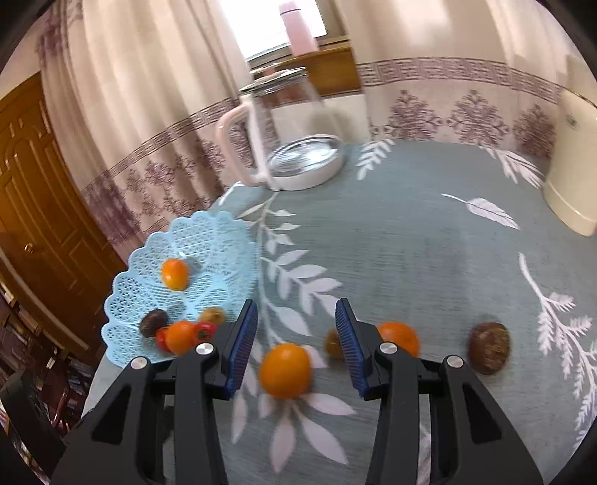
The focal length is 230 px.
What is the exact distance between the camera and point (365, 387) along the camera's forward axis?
6.3 centimetres

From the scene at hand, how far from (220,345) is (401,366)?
6.8cm

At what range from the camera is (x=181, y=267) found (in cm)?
25.2

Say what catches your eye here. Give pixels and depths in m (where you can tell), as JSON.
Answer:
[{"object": "cream container", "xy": [571, 164]}, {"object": "wooden door", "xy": [33, 208]}, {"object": "pink handle", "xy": [224, 138], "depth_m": 0.289}, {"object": "light blue lattice basket", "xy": [223, 238], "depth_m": 0.267}, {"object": "small orange", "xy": [175, 274], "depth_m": 0.248}, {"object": "pink bottle", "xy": [298, 31]}]

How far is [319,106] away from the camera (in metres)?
0.308

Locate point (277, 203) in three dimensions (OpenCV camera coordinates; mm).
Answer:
(-31, -66, 354)

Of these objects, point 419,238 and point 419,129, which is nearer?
point 419,238

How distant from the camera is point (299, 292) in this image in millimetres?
223

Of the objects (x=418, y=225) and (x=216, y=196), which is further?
(x=216, y=196)

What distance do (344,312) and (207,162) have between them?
736mm

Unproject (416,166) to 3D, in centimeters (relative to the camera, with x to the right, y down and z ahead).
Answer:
(18.9, -12.6, 31.1)

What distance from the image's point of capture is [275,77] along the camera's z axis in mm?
261

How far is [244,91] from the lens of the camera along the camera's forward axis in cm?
28.2

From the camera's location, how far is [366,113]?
40.2 centimetres

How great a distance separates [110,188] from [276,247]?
4.359 ft

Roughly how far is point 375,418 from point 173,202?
84.7cm

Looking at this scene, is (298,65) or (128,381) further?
(298,65)

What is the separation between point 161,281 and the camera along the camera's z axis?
0.898 ft
